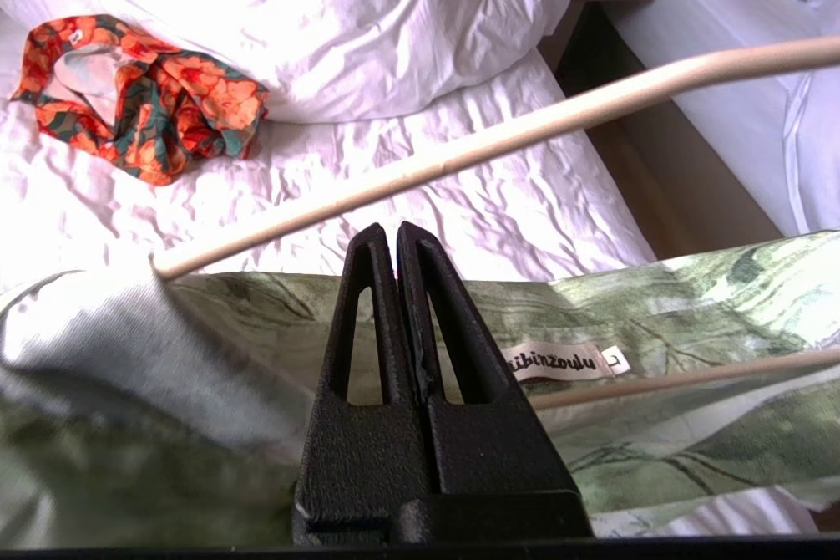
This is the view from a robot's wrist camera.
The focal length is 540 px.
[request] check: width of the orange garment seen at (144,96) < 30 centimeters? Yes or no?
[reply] Yes.
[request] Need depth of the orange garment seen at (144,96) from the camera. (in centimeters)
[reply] The orange garment seen at (144,96) sits about 82.6 centimeters away.
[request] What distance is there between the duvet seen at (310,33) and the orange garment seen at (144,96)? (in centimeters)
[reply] The distance is about 28.1 centimeters.
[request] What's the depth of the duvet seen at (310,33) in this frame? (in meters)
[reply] About 0.859 meters.
